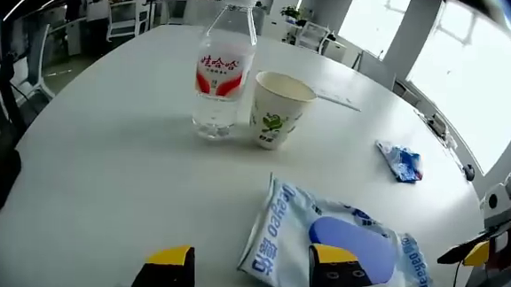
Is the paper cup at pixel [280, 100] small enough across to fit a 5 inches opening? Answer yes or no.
yes
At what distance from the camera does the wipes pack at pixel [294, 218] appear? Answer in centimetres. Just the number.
15.9
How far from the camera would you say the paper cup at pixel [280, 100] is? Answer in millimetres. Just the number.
176
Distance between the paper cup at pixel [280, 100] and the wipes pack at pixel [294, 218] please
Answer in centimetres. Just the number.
11.3
